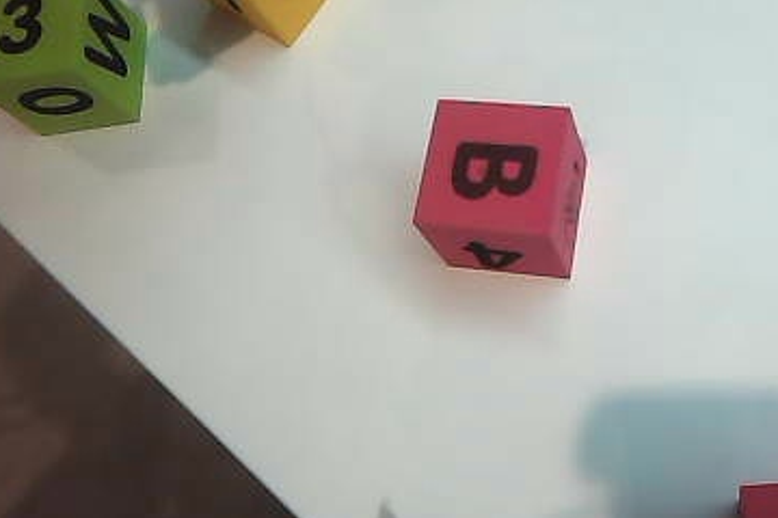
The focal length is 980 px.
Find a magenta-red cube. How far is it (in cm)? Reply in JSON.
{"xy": [498, 203], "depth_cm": 34.6}
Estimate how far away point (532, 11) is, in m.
0.43
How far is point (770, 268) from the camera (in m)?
0.37
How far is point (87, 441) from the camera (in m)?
1.20
